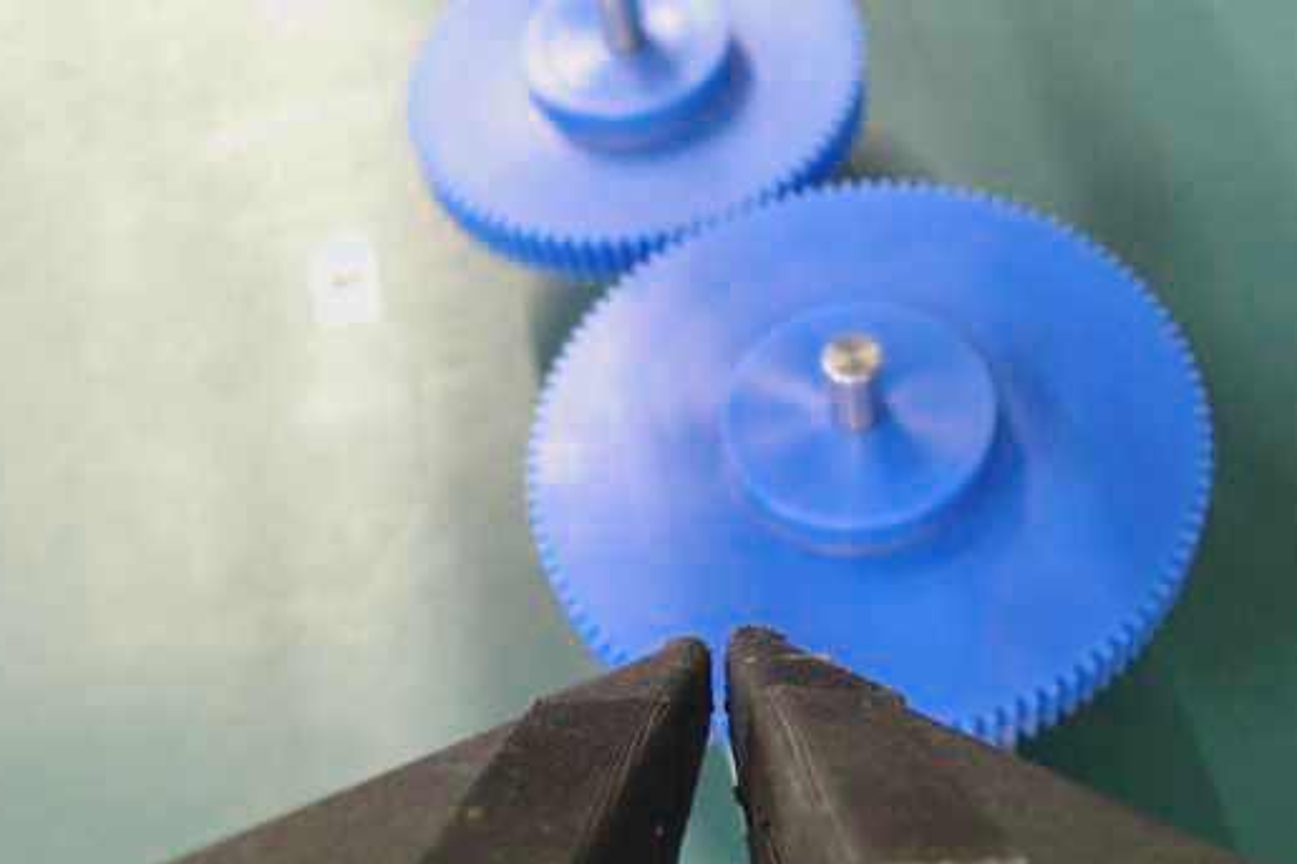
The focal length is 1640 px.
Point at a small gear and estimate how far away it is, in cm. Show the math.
Position in the image: (588, 132)
Endpoints: (414, 138), (852, 138)
Size in the image = 852 - 414 = 438 px
Real size ≈ 11.3 cm
Depth = focal length · real size / size in the image = 1640 · 11.3 / 438 = 42.3 cm
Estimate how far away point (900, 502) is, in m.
0.342
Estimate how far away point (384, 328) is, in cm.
46.5
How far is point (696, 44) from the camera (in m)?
0.414
